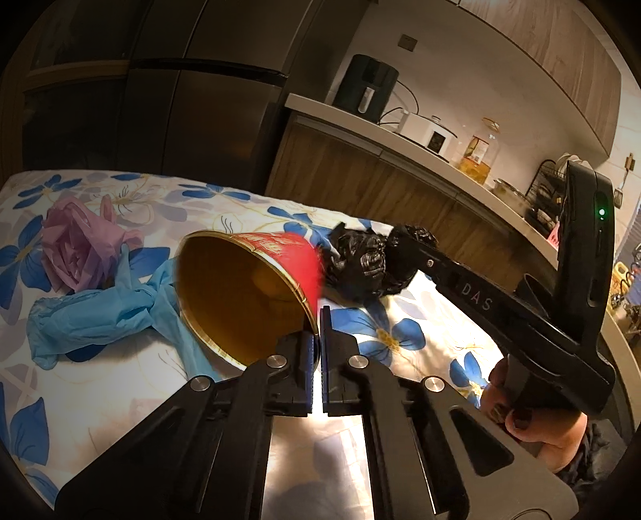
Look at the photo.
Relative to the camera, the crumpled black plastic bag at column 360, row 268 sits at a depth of 18.0 centimeters.
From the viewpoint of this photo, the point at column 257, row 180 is 77.8 centimeters away.
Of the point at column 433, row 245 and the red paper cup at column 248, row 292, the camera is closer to the red paper cup at column 248, row 292.
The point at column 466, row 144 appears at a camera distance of 104.1 centimeters.
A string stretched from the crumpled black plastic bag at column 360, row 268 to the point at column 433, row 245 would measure 7.7 centimeters.
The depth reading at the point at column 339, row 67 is 98.5 centimeters.
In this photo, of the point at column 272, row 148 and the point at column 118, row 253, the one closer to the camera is the point at column 118, row 253.
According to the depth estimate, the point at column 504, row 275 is 75.2 centimeters from the camera.
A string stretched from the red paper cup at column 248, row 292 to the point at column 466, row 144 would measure 137.8 centimeters.
